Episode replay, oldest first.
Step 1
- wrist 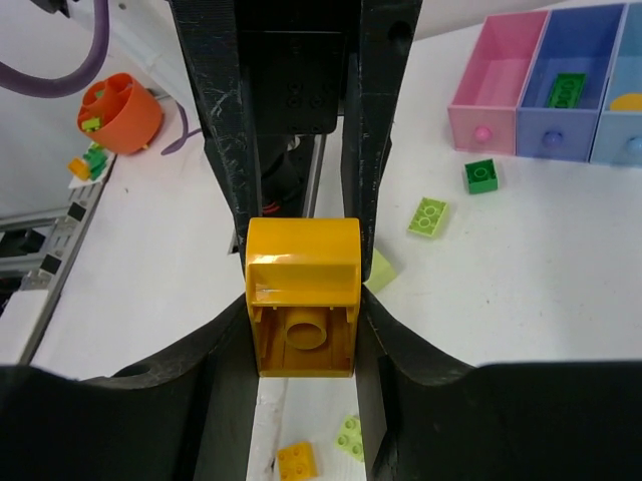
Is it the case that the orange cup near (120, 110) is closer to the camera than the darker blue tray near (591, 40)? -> No
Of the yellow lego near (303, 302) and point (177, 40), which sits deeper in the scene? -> My answer is point (177, 40).
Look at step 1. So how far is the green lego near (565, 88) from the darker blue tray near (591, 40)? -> It comes to 6.7 centimeters.
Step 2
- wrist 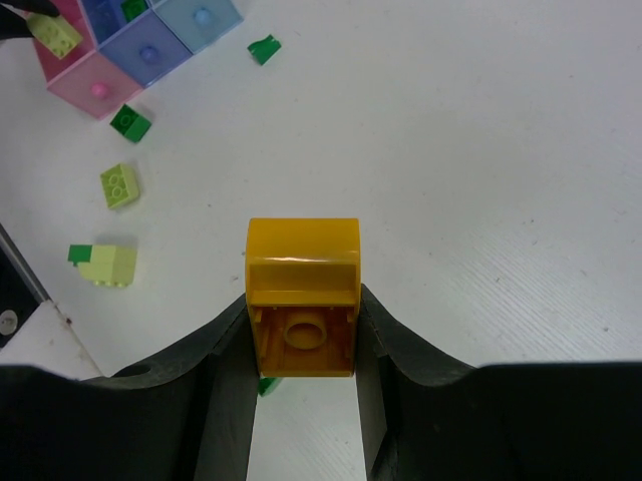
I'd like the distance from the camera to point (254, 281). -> Maybe 11.3 centimeters.
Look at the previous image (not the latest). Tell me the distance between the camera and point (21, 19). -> Estimated at 73.3 centimeters.
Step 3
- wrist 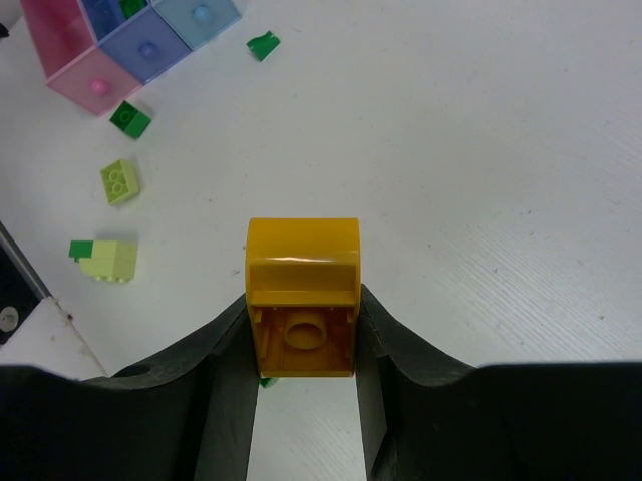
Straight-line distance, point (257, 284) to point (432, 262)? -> The distance is about 27.3 centimeters.
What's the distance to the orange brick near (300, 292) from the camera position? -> 11.6 centimeters, roughly.
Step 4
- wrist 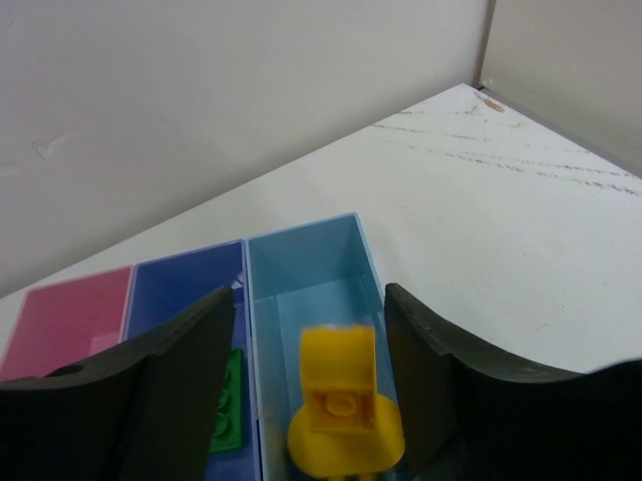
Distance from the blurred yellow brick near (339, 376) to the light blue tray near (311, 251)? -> Roughly 12.1 centimeters.
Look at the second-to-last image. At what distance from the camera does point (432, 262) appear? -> About 35.9 centimeters from the camera.
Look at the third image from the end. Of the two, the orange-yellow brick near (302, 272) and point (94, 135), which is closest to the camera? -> The closer one is the orange-yellow brick near (302, 272).
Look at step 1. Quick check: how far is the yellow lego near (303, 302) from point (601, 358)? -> Around 34.7 centimeters, point to point.
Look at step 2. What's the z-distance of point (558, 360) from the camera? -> Close to 31.5 centimeters.
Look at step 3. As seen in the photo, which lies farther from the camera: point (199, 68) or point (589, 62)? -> Point (199, 68).
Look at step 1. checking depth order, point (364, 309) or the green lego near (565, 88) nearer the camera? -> Point (364, 309) is closer.
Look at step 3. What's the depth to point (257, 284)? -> Close to 11.4 centimeters.
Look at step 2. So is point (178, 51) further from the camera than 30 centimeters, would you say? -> Yes
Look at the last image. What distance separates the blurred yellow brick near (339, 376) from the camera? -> I'd estimate 16.1 centimeters.
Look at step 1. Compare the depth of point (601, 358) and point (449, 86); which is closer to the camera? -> Point (601, 358) is closer to the camera.
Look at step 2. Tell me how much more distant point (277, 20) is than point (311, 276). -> It's 34.0 centimeters farther away.
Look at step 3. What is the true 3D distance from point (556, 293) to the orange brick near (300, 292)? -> I get 29.4 centimeters.
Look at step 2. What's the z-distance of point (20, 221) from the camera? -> Depth: 50.4 centimeters.
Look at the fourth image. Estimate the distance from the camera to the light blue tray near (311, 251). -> The depth is 27.1 centimeters.
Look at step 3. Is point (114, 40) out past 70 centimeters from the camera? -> No
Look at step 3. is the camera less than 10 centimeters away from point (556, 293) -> No
